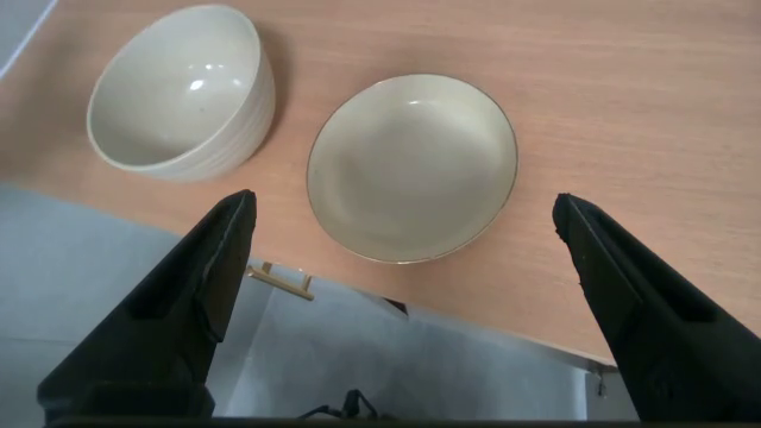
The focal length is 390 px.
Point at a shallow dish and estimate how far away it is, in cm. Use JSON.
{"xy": [414, 167], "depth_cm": 26.1}
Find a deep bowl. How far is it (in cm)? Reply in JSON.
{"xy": [180, 90], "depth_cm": 33.2}
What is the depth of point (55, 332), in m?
0.593
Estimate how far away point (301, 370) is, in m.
1.013
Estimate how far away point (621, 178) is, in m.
0.221
